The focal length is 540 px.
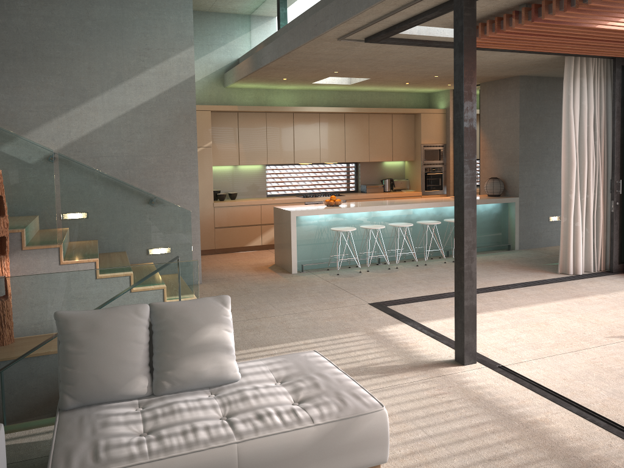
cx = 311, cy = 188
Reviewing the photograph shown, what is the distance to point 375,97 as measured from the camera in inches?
434

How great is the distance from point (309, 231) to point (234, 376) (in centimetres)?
489

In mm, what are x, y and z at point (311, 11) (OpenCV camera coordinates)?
(-4, -2178, 6607)

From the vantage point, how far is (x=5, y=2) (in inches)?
244

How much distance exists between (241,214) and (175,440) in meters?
7.09

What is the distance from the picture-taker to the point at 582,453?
118 inches

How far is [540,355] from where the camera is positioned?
4496 mm

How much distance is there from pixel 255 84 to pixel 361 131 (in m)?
2.34

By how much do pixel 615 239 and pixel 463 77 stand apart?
4.62 meters

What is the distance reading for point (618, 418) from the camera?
11.2ft

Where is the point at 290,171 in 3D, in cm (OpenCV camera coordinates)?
(-43, -34, 1058)

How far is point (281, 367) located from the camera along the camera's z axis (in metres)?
3.31

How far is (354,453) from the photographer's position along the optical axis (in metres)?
2.67

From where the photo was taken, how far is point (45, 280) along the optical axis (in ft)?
11.1

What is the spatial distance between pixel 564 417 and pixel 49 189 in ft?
15.7

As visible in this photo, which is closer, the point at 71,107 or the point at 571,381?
the point at 571,381

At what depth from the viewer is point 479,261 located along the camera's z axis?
8.29 metres

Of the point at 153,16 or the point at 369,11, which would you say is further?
the point at 153,16

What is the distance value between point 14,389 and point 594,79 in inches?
294

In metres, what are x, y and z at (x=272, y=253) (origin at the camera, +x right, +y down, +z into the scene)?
(-0.68, 1.12, 9.31)

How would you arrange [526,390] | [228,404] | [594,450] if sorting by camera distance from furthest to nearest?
[526,390] > [594,450] > [228,404]

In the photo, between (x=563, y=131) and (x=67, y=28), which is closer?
(x=67, y=28)

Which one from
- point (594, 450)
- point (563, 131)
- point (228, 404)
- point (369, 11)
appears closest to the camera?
point (228, 404)
